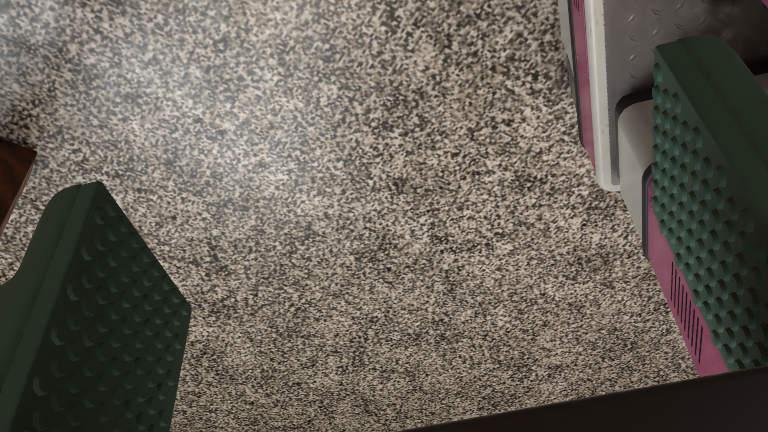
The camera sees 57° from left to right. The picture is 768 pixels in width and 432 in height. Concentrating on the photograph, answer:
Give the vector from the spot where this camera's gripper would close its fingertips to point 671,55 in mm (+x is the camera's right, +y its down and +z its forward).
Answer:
(43, -21, -23)

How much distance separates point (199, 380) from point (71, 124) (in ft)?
2.577

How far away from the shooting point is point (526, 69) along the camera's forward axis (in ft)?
3.905

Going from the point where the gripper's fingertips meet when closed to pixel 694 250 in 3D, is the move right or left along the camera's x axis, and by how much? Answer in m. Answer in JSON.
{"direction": "right", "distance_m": 0.049}

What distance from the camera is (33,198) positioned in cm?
133.4

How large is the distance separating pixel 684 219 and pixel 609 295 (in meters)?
1.573

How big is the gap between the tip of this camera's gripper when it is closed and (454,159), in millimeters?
1196

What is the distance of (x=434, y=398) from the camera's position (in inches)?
73.56

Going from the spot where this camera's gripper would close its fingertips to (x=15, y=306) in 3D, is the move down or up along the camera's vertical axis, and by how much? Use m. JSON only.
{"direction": "down", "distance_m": 0.017}

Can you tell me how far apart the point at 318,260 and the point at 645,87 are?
2.560 feet

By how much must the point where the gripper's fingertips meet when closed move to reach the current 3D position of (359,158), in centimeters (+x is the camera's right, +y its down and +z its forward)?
(-4.6, -10.2, 117.3)

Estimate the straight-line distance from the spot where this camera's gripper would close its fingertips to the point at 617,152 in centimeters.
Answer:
92.0

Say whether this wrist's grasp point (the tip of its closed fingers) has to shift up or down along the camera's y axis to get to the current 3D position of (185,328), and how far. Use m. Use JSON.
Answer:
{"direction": "down", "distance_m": 0.027}

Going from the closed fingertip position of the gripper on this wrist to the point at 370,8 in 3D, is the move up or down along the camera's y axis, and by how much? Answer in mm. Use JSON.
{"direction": "up", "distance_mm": 318}

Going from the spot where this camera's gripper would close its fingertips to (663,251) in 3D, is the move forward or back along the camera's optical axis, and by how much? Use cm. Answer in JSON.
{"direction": "forward", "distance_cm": 68.5}

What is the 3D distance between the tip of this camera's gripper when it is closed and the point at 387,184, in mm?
1221

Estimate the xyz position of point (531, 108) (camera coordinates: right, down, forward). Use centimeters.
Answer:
(25.8, -18.8, 124.5)

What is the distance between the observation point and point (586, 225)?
145.2 cm

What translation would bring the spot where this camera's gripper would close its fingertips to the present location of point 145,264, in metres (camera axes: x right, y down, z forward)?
(-0.046, 0.013, 0.003)

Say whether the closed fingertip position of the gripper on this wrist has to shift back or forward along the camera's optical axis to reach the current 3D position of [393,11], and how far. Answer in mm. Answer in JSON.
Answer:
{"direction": "forward", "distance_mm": 976}
